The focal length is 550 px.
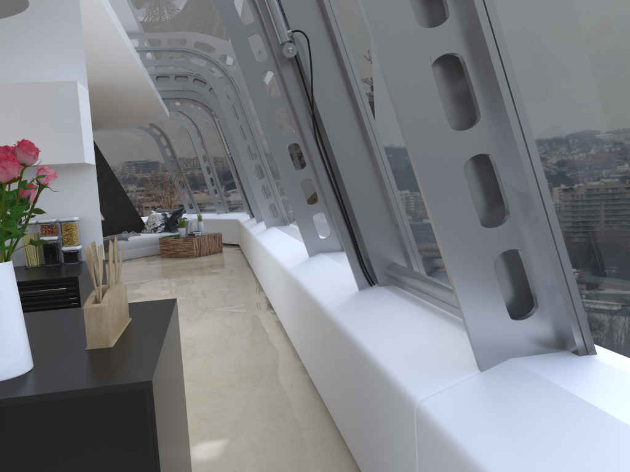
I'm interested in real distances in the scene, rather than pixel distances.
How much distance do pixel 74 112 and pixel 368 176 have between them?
196 cm

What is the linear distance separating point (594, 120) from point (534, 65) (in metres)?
0.23

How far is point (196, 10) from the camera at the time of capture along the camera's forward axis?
5.72 meters

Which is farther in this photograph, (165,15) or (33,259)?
(165,15)

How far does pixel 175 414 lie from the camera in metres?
1.77

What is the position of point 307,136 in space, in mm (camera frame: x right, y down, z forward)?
(-40, -515, 2828)

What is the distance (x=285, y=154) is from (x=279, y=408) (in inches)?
79.4

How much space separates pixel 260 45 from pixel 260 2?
2.13 metres

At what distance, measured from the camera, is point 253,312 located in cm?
571

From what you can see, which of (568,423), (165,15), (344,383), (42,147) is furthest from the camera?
(165,15)

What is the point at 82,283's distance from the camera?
3162 millimetres

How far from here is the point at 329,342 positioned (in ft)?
9.19

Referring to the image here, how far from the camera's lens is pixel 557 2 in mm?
1213

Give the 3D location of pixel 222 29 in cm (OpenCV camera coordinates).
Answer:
(-100, -223, 588)

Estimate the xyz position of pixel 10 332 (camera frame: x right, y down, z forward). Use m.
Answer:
(-0.75, 0.24, 1.35)

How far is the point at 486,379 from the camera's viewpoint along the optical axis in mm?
1571

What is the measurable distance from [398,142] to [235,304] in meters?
4.10

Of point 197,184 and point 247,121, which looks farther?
point 197,184

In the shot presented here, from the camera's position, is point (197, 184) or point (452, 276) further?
point (197, 184)

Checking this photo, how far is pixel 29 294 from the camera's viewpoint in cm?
303

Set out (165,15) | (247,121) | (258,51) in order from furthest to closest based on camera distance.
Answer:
1. (247,121)
2. (165,15)
3. (258,51)

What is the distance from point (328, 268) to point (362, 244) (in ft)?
2.94

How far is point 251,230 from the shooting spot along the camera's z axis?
8.43 metres
